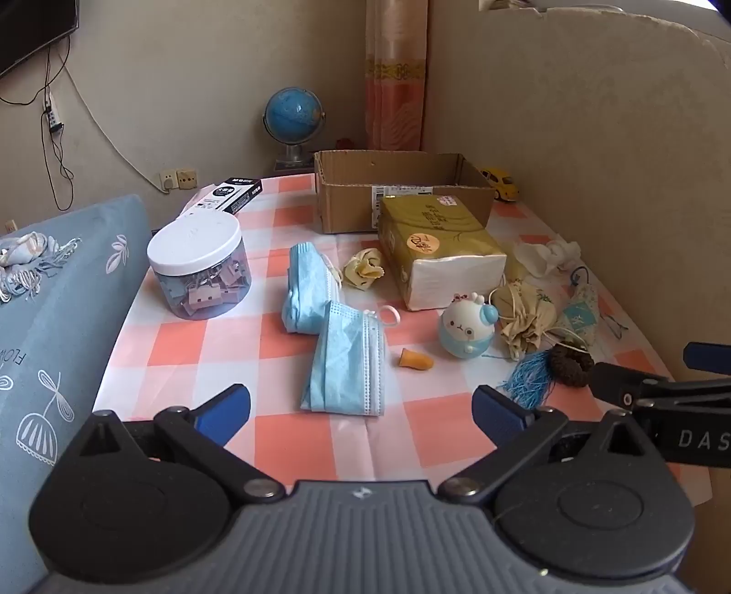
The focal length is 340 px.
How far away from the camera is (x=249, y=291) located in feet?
1.130

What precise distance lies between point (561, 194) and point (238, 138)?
3.969 feet

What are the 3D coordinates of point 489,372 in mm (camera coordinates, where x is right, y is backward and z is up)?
(107, -267, -55)

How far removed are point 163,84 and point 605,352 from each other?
1.525m

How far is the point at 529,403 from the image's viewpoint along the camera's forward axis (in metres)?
0.239

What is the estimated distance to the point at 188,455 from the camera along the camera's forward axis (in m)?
0.069

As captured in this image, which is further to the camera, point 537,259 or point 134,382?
point 537,259

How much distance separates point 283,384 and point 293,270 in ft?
0.346

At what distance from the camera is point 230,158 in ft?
4.055

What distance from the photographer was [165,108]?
3.336ft

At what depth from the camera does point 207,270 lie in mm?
283

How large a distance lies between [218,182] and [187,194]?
0.517 feet

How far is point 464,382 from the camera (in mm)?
260

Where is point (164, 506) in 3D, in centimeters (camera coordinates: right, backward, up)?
(-3.7, -4.8, -3.7)

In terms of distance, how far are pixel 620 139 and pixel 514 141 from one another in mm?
251

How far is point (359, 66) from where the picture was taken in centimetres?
108.1

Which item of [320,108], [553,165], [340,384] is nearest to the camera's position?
[340,384]

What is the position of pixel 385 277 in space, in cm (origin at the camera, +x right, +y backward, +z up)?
(2.6, -35.8, 3.1)

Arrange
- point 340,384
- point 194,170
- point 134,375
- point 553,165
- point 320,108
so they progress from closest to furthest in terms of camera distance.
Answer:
point 340,384 → point 134,375 → point 553,165 → point 320,108 → point 194,170

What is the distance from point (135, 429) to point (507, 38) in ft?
2.386

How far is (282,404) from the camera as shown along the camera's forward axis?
0.244 metres

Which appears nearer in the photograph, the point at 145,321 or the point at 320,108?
the point at 145,321

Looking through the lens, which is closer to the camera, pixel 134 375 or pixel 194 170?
pixel 134 375
